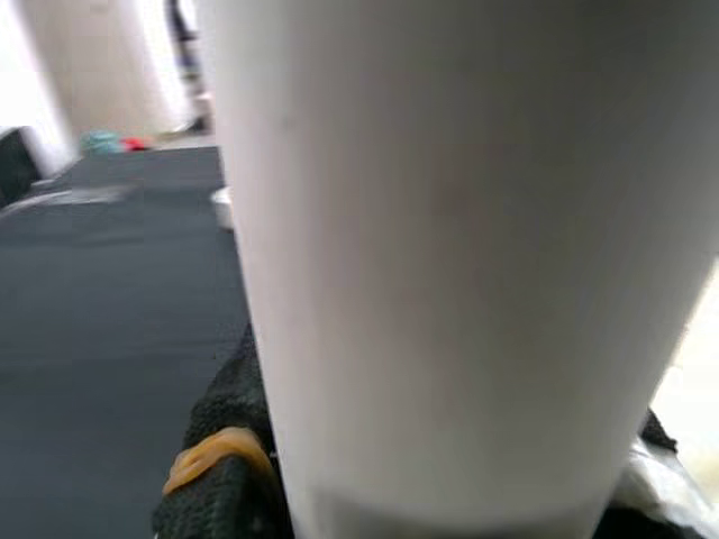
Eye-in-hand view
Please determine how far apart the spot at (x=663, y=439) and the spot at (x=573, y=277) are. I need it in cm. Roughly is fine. about 4cm
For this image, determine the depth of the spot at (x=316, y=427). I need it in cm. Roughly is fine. about 6cm
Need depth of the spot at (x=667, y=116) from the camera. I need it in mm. about 42mm
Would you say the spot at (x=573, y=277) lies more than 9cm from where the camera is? nope
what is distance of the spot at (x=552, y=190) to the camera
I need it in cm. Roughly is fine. about 4cm
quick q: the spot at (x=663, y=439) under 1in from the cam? nope
